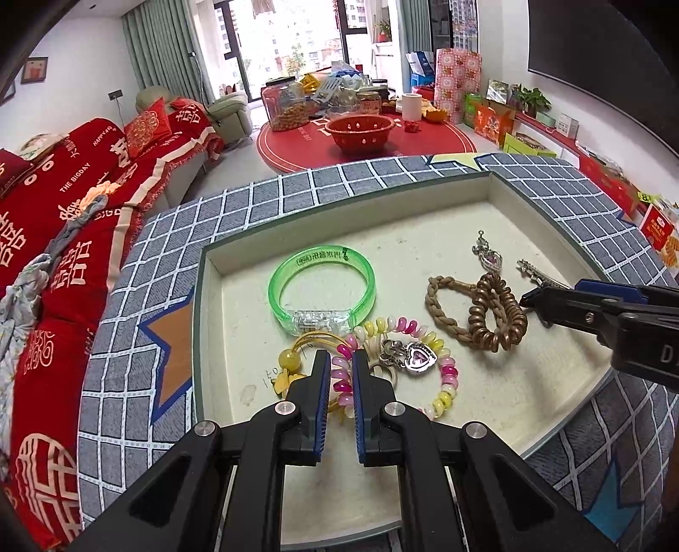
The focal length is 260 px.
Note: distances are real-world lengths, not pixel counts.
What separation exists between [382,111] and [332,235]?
0.924m

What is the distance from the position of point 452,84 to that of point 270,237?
8.085 feet

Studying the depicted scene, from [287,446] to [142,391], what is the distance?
0.564ft

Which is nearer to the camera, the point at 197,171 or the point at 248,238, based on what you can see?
the point at 248,238

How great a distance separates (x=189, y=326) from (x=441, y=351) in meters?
0.188

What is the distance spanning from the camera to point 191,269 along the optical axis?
22.9cm

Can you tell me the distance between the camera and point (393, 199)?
0.212m

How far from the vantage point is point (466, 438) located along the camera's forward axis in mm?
61

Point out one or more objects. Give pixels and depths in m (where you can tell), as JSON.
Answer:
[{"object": "green bangle", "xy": [323, 293]}, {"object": "tray", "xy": [204, 323], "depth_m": 0.157}, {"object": "pink-and-yellow coil", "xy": [397, 365], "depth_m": 0.143}, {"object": "brown coil", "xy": [497, 314], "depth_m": 0.150}]

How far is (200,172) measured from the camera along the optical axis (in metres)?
1.636

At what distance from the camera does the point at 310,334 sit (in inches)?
6.20

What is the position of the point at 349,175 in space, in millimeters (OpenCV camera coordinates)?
(8, -143, 303)

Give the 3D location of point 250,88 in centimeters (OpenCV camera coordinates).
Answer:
(-150.6, -329.8, 312.5)

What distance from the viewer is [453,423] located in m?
0.122

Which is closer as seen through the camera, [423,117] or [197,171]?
[423,117]

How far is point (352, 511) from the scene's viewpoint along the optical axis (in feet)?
0.325

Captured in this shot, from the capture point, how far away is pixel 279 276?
18.5cm

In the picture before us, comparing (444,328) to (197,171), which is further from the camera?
(197,171)
